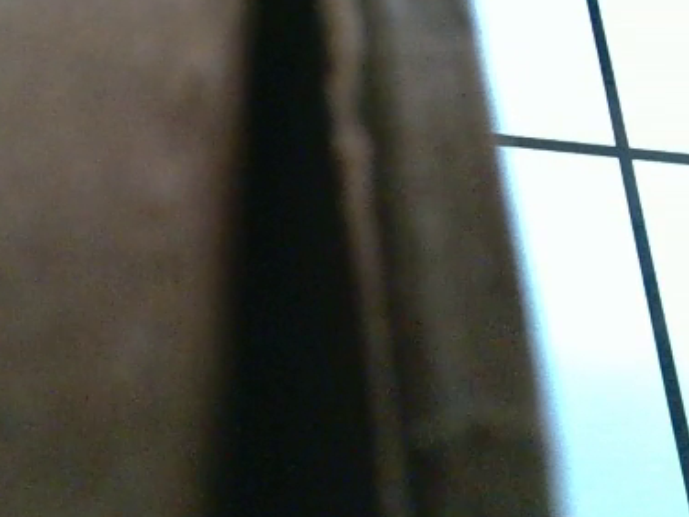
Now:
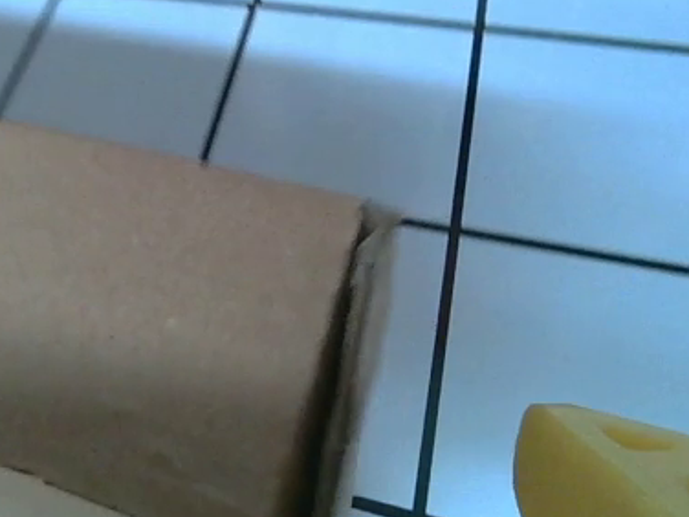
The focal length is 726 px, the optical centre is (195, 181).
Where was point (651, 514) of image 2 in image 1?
on the gripper
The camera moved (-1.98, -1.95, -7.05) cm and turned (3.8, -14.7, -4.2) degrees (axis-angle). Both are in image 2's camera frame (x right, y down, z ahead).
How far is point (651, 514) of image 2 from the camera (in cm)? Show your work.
In image 1: it moves with the camera, so can't triangulate
Estimated depth ~ 6.6 cm
